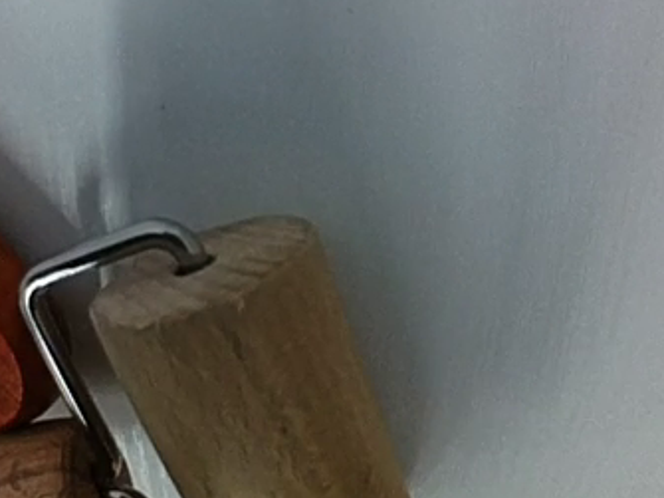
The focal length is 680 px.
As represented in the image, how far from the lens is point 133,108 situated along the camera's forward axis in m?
0.092

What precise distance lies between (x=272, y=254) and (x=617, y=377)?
59mm

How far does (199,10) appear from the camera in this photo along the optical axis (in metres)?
0.086

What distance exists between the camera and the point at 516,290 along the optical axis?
0.097 metres

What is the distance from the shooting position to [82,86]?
0.300 ft

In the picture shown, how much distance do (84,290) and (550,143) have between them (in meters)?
0.069

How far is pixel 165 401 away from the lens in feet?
0.257

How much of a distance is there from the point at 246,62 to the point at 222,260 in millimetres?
27

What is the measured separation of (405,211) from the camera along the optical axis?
0.094 meters

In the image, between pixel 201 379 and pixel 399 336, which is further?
pixel 399 336

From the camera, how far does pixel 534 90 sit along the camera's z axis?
3.41 inches

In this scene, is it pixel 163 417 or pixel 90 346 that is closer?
pixel 163 417

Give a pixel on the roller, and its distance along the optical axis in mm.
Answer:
[258,437], 78 mm

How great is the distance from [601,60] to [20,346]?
9.0cm

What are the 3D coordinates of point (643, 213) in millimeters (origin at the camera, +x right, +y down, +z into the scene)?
(45, -5, 91)

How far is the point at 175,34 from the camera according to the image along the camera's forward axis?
0.288ft

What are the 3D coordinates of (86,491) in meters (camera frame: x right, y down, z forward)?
(-0.035, 0.035, 0.090)
